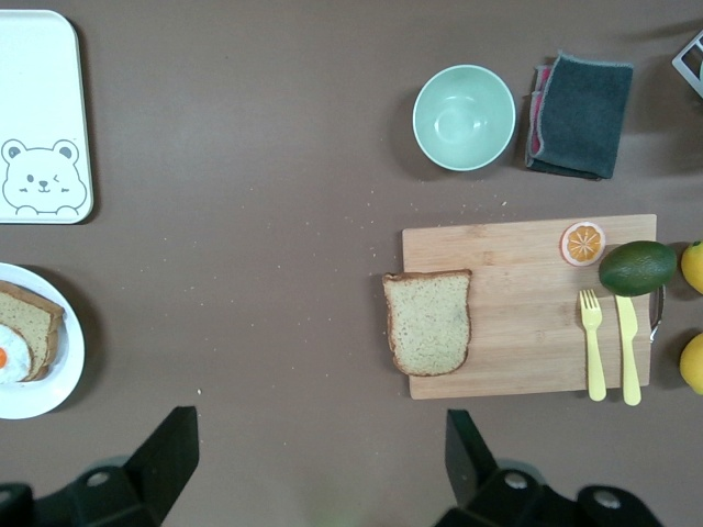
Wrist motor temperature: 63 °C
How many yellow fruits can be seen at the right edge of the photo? There are two yellow fruits at the right edge.
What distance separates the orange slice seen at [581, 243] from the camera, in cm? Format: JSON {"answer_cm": 54.7}
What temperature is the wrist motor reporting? 63 °C
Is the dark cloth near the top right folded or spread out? The dark cloth is folded.
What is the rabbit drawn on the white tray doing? It's a bear, not a rabbit, and it's just facing forward.
